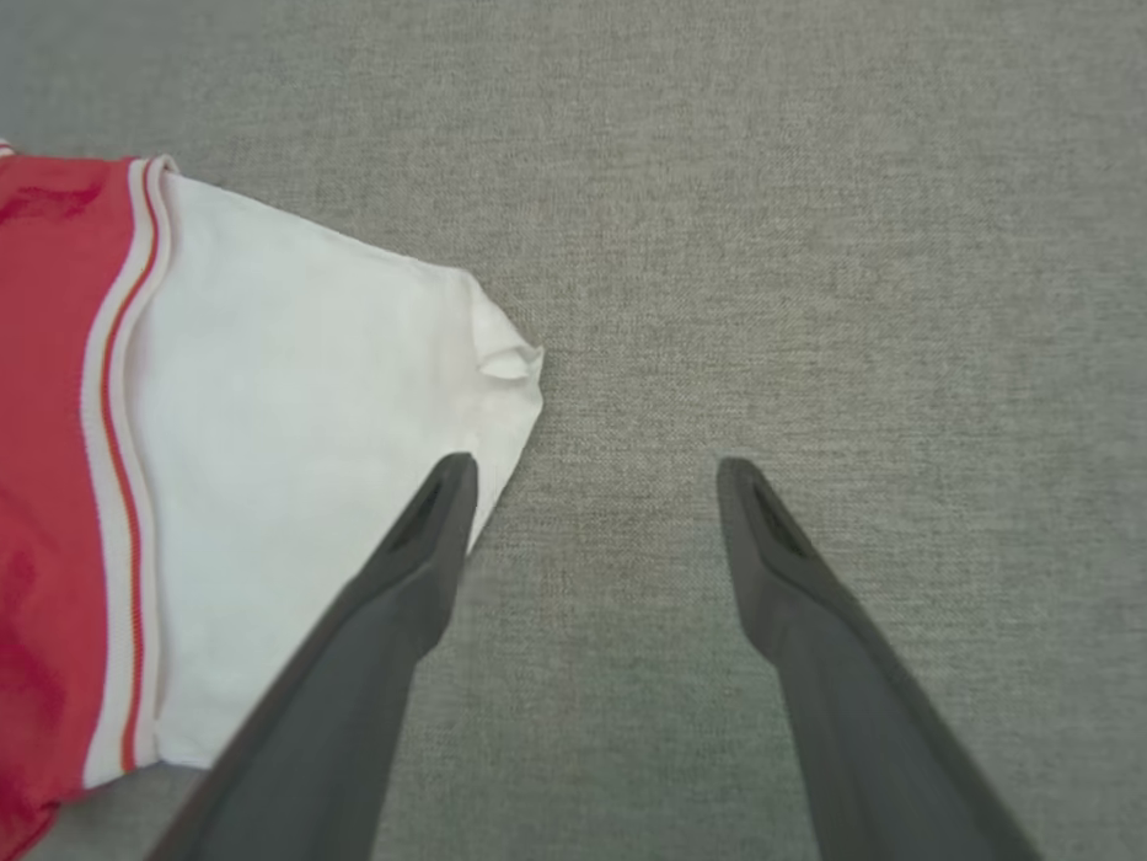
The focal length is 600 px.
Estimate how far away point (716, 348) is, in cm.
14.5
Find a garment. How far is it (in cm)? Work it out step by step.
Location: (140, 389)
Edge pixels: (164, 159), (164, 757)
Size in the image = 757 - 159 = 598 px
Physical size ~ 16.2 cm
Distance from the camera = focal length * physical size / size in the image = 600 * 16.2 / 598 = 16.3 cm
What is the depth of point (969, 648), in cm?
12.7
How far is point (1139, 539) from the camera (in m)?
0.126
